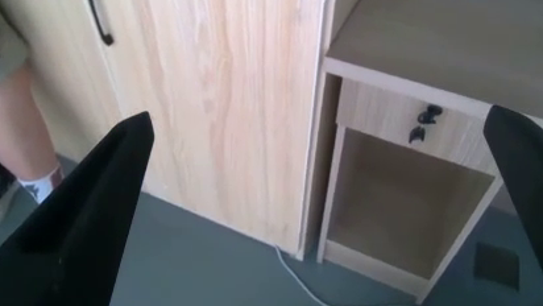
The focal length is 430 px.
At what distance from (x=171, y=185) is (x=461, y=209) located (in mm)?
628

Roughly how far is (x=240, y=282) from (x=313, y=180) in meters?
0.37

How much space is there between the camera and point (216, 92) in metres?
0.73

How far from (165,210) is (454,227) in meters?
0.70

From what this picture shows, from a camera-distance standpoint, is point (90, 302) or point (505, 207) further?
point (505, 207)

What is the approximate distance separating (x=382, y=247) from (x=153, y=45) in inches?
25.55

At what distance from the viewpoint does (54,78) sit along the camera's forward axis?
90.9 centimetres

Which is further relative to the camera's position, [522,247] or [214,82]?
[522,247]

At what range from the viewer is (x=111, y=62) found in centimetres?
78.9

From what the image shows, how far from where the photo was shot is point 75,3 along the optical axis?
28.31 inches

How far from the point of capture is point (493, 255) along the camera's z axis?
1044mm

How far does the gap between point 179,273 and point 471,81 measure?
0.78m

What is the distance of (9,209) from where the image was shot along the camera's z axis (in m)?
1.14

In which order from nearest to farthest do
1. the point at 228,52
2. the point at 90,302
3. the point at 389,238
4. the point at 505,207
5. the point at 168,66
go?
1. the point at 90,302
2. the point at 228,52
3. the point at 168,66
4. the point at 389,238
5. the point at 505,207

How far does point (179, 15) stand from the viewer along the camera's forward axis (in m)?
0.64

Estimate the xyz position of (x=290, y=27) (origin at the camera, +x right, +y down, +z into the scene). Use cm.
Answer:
(2.6, -16.9, 58.2)

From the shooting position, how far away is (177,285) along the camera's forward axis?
1024mm

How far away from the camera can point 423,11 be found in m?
0.66

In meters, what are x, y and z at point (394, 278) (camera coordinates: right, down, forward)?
(0.281, 0.287, 0.989)

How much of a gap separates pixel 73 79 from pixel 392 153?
771 mm

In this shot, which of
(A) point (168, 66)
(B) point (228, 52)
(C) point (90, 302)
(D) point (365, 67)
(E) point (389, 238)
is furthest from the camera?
(E) point (389, 238)

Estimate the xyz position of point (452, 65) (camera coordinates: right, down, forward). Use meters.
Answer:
(0.248, -0.119, 0.586)

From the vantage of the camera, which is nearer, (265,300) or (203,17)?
(203,17)
